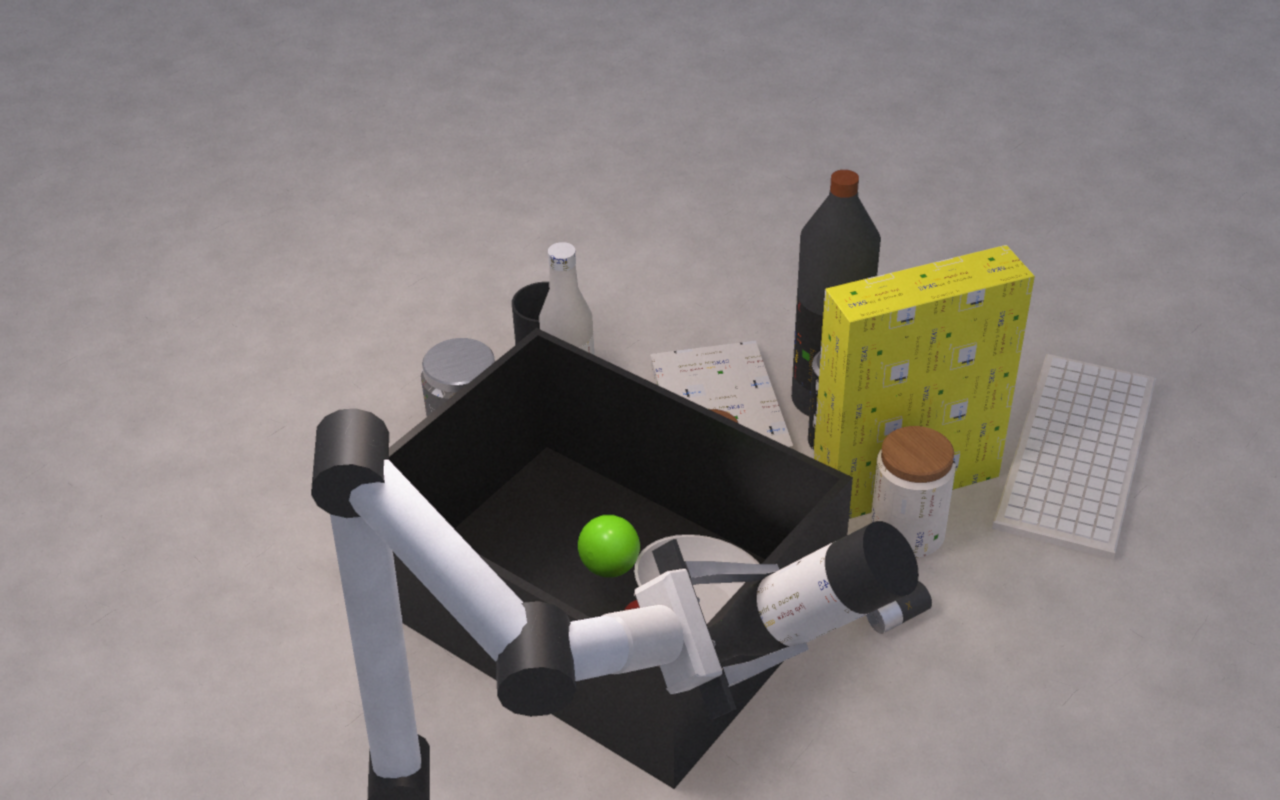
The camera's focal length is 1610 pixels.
**Question:** how much further back is the jar at (915, 486) compared to the bottle at (819, 593)
A) 0.43m B) 0.81m C) 1.52m D) 2.87m
**Answer:** A

**Question:** Distance of pixel (567, 438) from the lens?
A) 8.19m B) 3.86m C) 1.82m D) 17.37m
**Answer:** C

**Question:** Determine whether pixel (1199, 161) or the battery at (901, 610) is closer to the camera.
A) pixel (1199, 161) B) the battery at (901, 610)
**Answer:** B

**Question:** Give the depth of the box at (922, 364) relative to the camera.
A) 0.40m B) 1.65m C) 0.81m
**Answer:** B

**Question:** is pixel (730, 429) nearer to camera compared to pixel (526, 333)
A) No B) Yes
**Answer:** B

**Question:** In this image, is pixel (1181, 406) over 0.8m away from the camera?
A) Yes B) No
**Answer:** A

**Question:** Compute the depth of pixel (1057, 507) in camera coordinates.
A) 3.45m B) 2.46m C) 1.75m D) 1.25m
**Answer:** C

**Question:** what is distance of pixel (665, 412) to the camera
A) 1.68m B) 0.67m C) 1.06m
**Answer:** A

